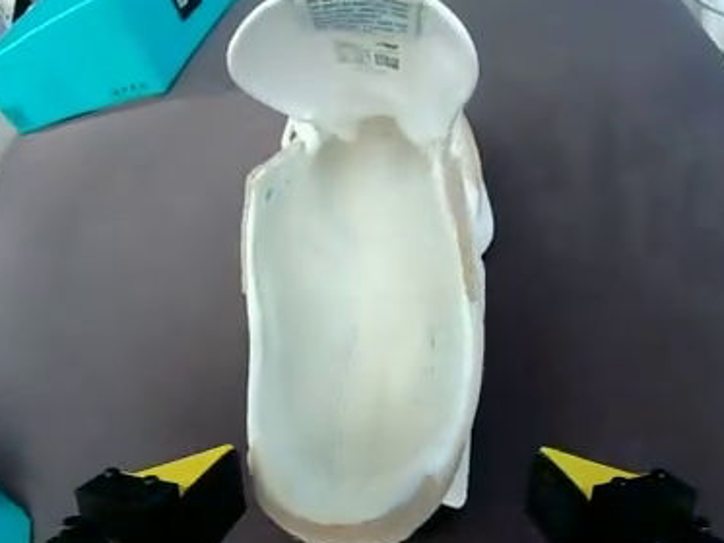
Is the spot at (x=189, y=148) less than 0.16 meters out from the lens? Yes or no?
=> No
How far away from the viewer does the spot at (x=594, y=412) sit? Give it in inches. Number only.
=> 7.5
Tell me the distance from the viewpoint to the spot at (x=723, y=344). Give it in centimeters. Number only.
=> 18.9
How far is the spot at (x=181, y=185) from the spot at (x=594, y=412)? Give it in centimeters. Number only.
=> 32.7
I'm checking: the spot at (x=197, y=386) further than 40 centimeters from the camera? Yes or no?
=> No
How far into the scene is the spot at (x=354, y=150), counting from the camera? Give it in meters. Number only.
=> 0.144
